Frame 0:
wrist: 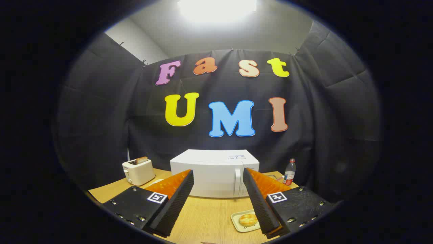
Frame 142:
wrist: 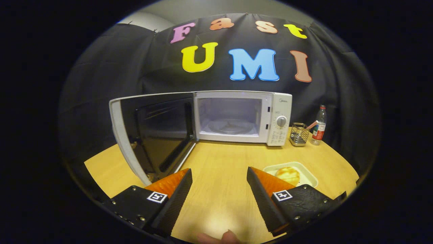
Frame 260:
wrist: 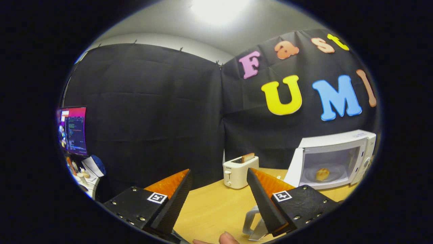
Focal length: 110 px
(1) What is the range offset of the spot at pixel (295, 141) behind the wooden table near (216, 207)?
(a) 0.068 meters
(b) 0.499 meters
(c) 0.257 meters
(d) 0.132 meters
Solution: c
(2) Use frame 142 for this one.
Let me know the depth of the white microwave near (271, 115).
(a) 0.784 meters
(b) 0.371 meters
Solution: b
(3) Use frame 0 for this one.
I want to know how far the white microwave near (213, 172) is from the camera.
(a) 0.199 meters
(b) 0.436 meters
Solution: b
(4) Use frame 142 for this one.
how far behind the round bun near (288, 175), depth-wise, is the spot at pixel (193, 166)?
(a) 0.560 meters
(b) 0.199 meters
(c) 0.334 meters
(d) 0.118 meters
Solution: d
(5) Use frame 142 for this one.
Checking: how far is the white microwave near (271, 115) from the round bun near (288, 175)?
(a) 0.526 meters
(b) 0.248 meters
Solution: b
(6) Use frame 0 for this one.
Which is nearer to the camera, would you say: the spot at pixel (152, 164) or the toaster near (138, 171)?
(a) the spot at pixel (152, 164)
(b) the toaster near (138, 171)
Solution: b
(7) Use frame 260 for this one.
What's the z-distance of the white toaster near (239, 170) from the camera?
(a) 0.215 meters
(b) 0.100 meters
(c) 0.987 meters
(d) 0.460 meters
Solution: d
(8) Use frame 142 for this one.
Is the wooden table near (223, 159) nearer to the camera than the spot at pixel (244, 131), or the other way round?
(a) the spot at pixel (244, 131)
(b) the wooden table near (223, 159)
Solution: b
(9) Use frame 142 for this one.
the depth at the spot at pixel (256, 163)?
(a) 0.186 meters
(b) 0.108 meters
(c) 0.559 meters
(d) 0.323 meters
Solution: d
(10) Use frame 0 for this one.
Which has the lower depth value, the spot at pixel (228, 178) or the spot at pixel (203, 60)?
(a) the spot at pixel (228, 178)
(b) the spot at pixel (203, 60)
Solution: a
